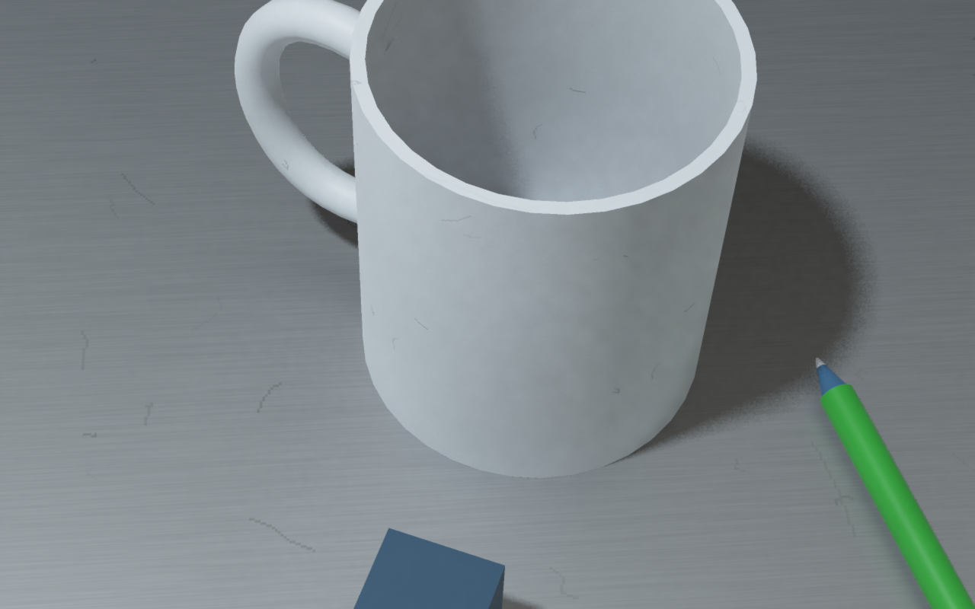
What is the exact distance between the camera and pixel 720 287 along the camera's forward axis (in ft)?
1.471

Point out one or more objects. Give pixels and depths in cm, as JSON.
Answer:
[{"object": "mug", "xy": [512, 281], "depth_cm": 35.6}]

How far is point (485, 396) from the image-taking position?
1.283 feet

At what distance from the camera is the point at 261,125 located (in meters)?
0.420

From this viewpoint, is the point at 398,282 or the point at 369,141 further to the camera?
the point at 398,282

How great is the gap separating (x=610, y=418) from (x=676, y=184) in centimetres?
7.5

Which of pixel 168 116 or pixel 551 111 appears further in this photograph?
pixel 168 116

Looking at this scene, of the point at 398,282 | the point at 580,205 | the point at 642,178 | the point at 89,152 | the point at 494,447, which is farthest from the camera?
the point at 89,152

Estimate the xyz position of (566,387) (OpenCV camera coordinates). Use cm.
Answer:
(1.7, 1.7, 38.6)

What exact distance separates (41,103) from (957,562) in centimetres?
25.6

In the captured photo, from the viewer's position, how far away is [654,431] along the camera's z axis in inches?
16.53

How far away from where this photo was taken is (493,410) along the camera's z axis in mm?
395

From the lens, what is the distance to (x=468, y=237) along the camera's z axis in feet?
1.148

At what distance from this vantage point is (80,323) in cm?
43.7

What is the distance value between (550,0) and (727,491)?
0.383 ft

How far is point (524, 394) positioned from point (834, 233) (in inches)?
4.44

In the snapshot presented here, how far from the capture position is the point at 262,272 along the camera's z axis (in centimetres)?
44.7

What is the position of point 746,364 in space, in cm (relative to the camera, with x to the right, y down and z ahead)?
(6.1, 1.4, 43.5)
